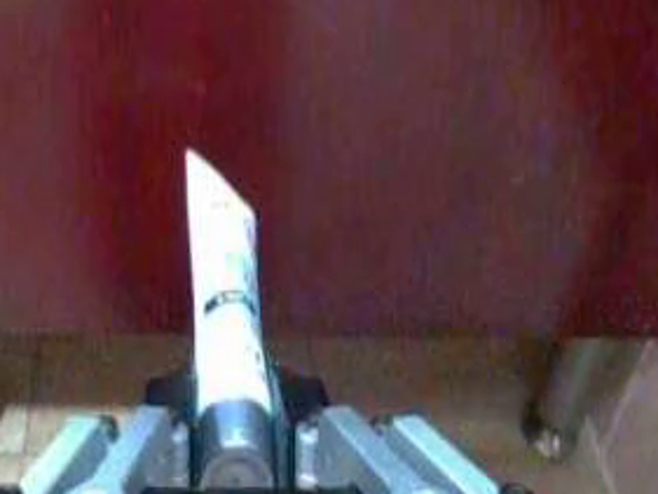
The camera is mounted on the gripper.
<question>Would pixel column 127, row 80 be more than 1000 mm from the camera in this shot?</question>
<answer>No.</answer>
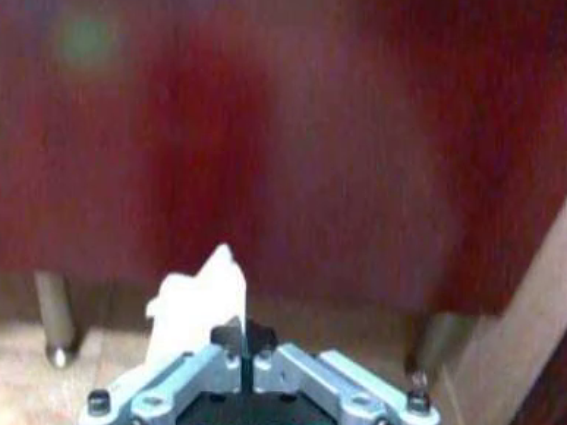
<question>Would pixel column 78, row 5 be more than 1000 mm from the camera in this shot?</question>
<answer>No.</answer>
